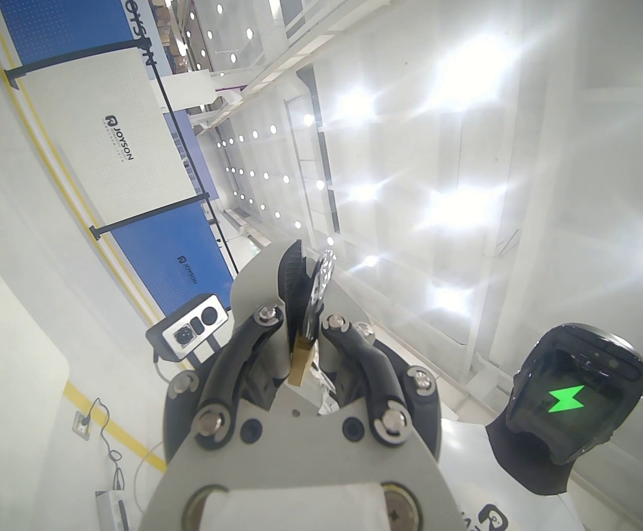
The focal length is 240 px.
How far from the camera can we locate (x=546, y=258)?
10.826 ft

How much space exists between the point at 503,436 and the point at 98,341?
2.312m

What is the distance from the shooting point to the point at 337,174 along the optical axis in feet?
21.664

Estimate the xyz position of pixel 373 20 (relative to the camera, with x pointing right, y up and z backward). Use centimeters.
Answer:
(114.1, 455.3, -417.4)

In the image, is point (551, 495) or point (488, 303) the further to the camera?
point (488, 303)

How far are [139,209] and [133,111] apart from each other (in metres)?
0.907

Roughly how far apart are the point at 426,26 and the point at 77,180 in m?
5.234

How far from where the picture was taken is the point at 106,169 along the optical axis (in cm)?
217.0

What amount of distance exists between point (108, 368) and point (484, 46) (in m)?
5.614

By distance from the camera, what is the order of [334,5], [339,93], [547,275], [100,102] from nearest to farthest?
1. [100,102]
2. [547,275]
3. [334,5]
4. [339,93]

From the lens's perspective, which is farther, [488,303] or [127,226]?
[488,303]

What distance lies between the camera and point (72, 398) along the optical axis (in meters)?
1.172

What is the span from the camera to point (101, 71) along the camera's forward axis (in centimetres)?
186.2

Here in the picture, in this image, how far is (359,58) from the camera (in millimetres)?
4725

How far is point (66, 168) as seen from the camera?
204.3 centimetres

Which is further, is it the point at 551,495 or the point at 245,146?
the point at 245,146

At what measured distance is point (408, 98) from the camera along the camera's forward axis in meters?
4.288

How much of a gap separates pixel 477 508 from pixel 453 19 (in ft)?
17.216

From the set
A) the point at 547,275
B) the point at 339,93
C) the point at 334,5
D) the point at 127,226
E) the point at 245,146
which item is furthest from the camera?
the point at 245,146

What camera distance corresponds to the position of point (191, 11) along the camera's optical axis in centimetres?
698.7

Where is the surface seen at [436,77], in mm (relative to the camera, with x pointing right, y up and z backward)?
(2044, 3099, -3767)

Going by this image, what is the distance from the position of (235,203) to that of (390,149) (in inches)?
286.69

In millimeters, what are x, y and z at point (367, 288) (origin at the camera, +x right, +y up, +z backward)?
(1723, -717, -7423)
